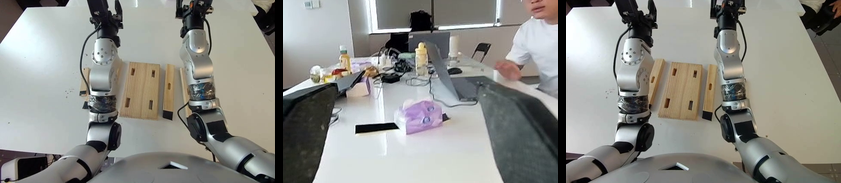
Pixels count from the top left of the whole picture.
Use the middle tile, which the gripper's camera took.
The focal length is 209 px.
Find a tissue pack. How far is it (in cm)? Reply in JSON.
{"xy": [418, 115], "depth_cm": 56.7}
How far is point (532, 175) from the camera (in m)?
0.06
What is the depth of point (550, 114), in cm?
6.5
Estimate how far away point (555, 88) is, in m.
0.88
